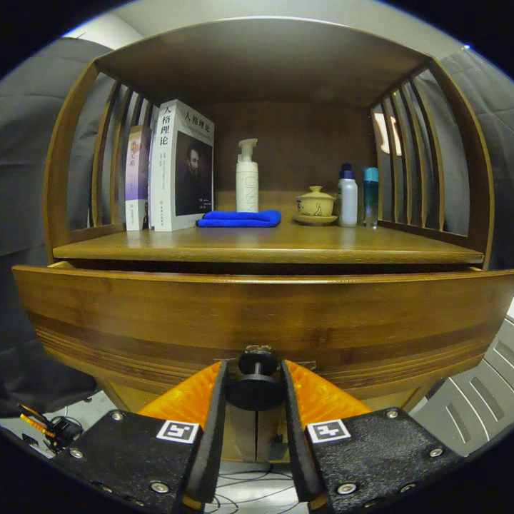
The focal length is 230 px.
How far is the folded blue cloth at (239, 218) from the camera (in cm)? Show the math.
Physical span ≈ 14.1 cm
Edges: (201, 218), (280, 218)
Apparent span = 280 - 201 = 79 px
Depth = focal length * physical span / apparent span = 230 * 14.1 / 79 = 41.1 cm
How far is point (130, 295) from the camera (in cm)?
14.8
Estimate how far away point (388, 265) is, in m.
0.201
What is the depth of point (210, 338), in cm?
15.2
